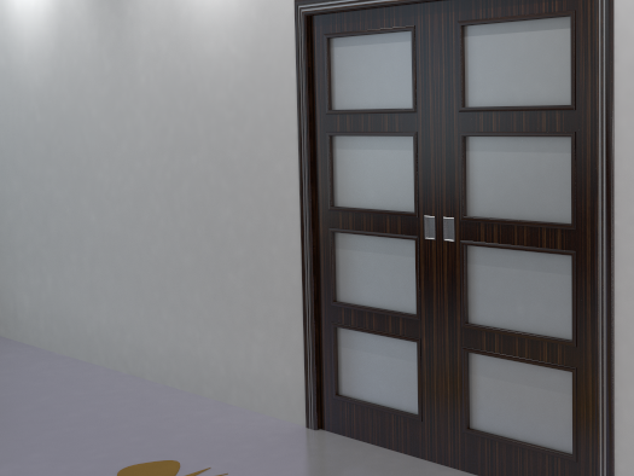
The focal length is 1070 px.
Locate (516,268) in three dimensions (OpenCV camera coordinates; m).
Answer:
(0.80, 0.12, 4.24)

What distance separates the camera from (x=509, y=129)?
4176mm

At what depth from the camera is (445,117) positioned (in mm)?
4428

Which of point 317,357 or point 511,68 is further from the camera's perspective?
point 317,357

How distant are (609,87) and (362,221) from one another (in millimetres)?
1455

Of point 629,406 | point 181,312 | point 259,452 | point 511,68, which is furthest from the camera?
point 181,312

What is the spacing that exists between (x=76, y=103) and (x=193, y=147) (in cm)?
125

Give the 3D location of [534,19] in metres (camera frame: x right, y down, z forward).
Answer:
(0.84, -0.84, 4.05)

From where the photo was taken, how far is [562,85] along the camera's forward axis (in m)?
3.99

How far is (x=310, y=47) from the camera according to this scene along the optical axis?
5.02m

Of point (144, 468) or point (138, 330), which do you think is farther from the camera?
point (138, 330)

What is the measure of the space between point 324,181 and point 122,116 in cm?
175

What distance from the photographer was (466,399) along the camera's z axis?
4492 millimetres

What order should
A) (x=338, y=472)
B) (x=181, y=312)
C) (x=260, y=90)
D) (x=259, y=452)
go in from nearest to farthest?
(x=338, y=472), (x=259, y=452), (x=260, y=90), (x=181, y=312)

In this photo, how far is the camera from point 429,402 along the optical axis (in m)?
4.66

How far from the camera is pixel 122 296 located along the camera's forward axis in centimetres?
647

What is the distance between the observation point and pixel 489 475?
4.43 m

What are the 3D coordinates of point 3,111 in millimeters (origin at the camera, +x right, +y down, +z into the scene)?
(-2120, -858, 7422)

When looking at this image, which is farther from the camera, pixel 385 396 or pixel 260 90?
pixel 260 90

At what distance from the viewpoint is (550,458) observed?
165 inches

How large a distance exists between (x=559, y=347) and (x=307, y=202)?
152cm

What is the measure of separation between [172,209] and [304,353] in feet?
4.21

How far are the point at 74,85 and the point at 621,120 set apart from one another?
392 cm
